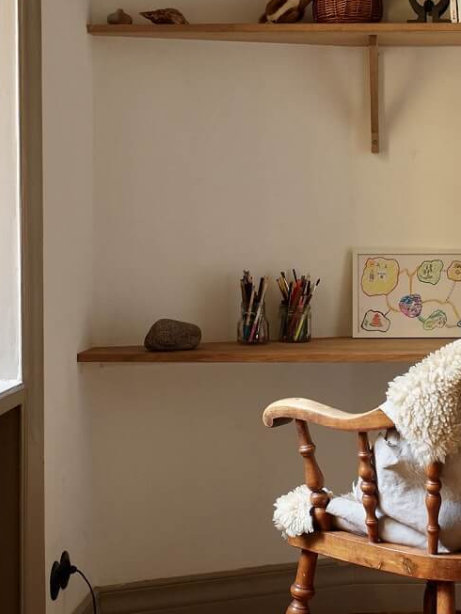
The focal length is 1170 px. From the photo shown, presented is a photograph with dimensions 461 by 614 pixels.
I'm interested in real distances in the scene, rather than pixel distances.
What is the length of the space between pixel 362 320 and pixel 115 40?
100 cm

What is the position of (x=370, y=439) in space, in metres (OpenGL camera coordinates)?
(0.30, -0.28, -2.52)

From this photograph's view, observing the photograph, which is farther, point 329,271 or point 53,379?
point 329,271

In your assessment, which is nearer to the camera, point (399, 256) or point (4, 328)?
point (4, 328)

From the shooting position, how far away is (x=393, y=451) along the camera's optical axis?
8.07 feet

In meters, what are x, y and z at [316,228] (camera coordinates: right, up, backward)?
(0.24, 0.22, -3.21)

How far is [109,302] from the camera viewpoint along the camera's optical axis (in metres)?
3.14

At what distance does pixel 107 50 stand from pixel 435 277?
1076 millimetres

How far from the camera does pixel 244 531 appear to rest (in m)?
3.25

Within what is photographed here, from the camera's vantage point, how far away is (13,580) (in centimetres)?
252

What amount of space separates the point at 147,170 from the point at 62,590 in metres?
1.08

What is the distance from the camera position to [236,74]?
3.15 metres

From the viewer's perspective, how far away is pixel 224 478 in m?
3.24

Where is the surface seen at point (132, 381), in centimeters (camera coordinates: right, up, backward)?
(-26, -19, -316)

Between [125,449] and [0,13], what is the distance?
1256 mm

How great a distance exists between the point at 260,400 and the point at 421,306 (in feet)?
1.66

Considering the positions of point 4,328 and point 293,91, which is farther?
point 293,91

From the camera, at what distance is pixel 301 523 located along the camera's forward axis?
2624 mm

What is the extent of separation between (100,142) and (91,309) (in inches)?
17.4

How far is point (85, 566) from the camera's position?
3.05 metres

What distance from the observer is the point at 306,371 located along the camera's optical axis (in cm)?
324
